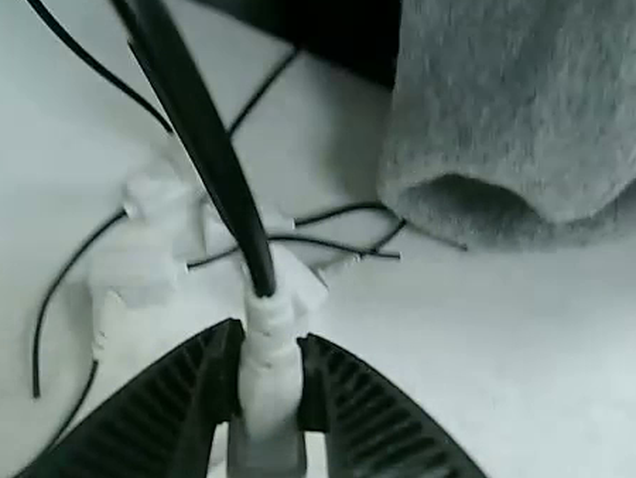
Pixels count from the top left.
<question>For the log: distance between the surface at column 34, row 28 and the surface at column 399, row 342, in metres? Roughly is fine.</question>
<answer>0.35 m</answer>
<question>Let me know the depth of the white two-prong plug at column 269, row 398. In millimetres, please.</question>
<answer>121 mm</answer>
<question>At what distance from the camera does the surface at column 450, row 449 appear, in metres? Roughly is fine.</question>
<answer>0.10 m</answer>
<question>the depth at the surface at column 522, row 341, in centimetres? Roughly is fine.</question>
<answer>39 cm</answer>
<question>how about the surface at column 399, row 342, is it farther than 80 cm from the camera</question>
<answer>No</answer>
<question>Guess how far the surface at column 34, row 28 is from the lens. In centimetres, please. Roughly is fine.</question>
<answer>47 cm</answer>
